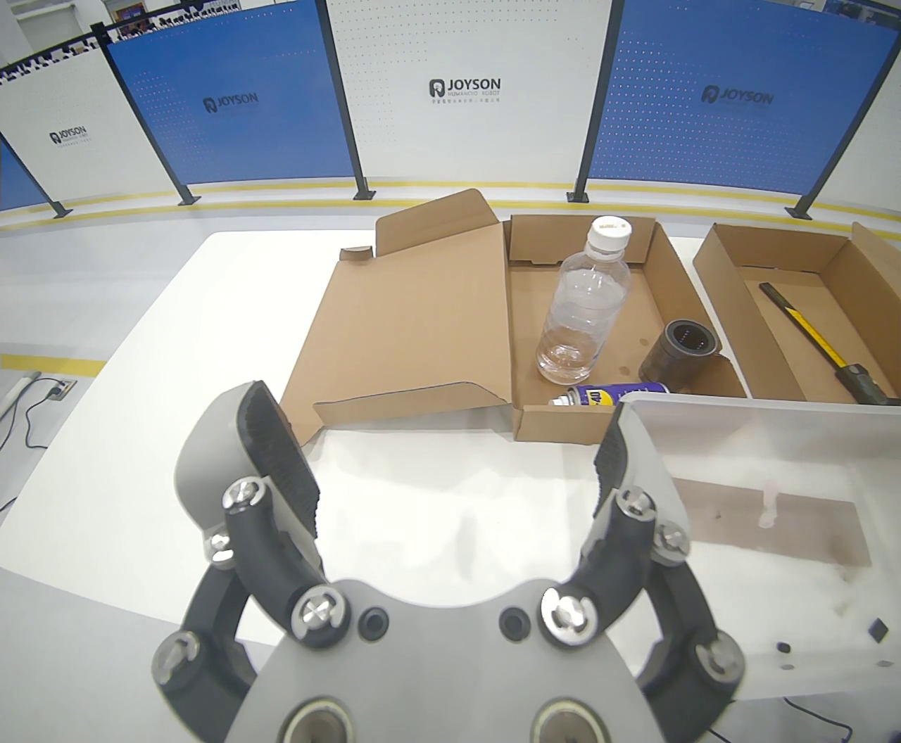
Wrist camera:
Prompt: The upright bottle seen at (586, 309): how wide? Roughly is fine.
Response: Close to 61 millimeters.

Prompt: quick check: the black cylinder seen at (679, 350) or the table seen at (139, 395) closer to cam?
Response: That's the black cylinder.

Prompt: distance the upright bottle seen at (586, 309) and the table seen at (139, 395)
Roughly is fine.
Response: Approximately 552 millimeters.

